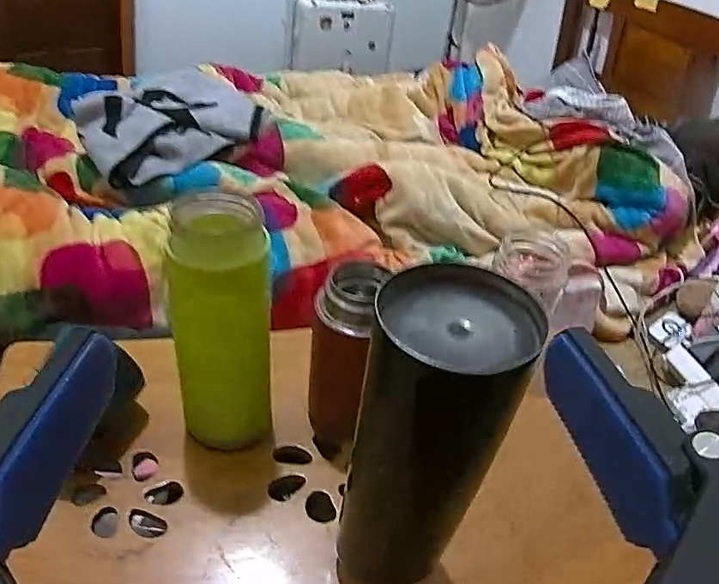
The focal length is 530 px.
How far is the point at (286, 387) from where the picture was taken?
approx. 424 mm
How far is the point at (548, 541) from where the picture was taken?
approx. 325 mm
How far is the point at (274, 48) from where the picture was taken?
approx. 2081 mm
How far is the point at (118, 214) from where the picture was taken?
approx. 634 mm
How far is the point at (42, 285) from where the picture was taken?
approx. 533 mm
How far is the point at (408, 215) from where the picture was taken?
approx. 769 mm
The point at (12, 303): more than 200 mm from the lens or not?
yes
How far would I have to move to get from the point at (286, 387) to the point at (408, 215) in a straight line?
approx. 415 mm
